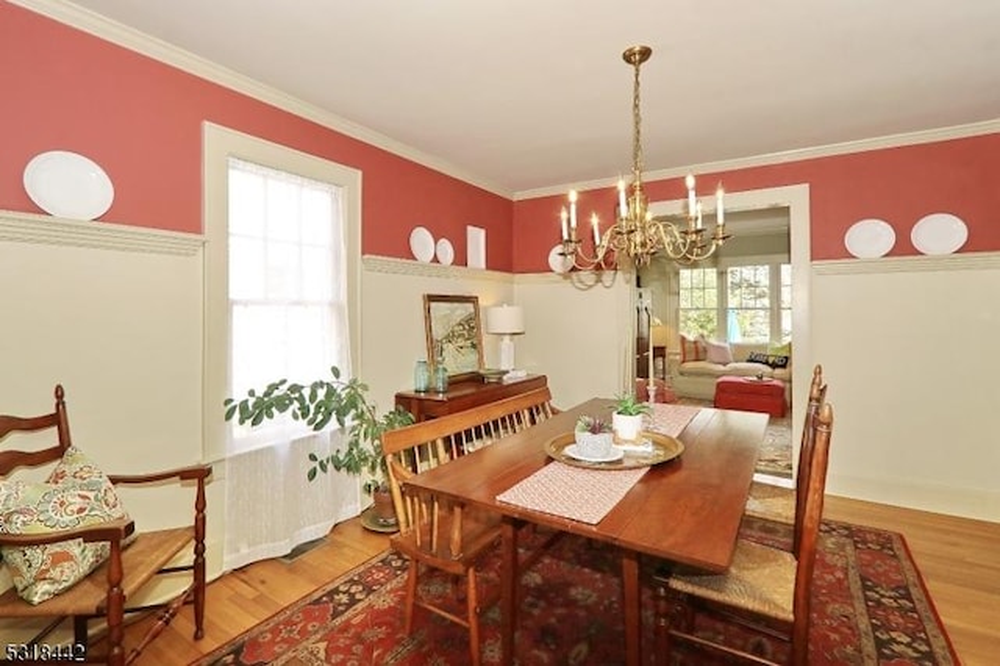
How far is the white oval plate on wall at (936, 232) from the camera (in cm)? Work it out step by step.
Opposite edges: (910, 234), (969, 234)
Physical span ≈ 39.4 cm
Span in the image = 969 - 910 = 59 px
Focal length ≈ 470 px
Depth = focal length · physical span / span in the image = 470 · 39.4 / 59 = 313.9 cm
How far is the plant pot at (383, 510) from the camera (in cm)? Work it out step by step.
Opposite edges: (381, 489), (387, 528)
Physical span ≈ 24.8 cm
Span in the image = √((387 - 381)² + (528 - 489)²) = 39 px
Depth = focal length · physical span / span in the image = 470 · 24.8 / 39 = 298.9 cm
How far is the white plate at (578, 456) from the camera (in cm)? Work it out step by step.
Opposite edges: (562, 452), (623, 455)
Physical span ≈ 24.0 cm
Span in the image = √((623 - 562)² + (455 - 452)²) = 61 px
Depth = focal length · physical span / span in the image = 470 · 24.0 / 61 = 184.9 cm
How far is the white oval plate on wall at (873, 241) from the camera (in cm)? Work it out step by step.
Opposite edges: (843, 238), (896, 238)
Physical span ≈ 37.4 cm
Span in the image = 896 - 843 = 53 px
Depth = focal length · physical span / span in the image = 470 · 37.4 / 53 = 331.7 cm
